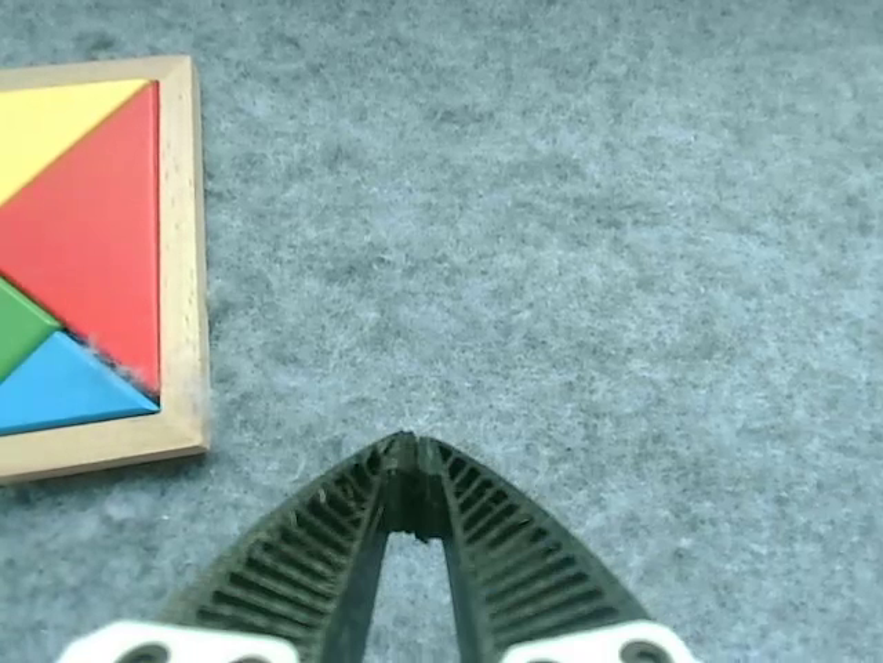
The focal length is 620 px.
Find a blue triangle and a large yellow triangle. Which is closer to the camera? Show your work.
Blue triangle: pixel (60, 387), depth ≈ 14.8 cm
Large yellow triangle: pixel (44, 120), depth ≈ 17.5 cm
Comparison: 14.8 < 17.5
Closer: blue triangle
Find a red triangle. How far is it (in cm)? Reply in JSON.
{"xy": [80, 228], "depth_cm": 16.4}
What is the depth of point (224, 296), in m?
0.170
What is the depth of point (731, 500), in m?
0.157
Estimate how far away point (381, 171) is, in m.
0.188
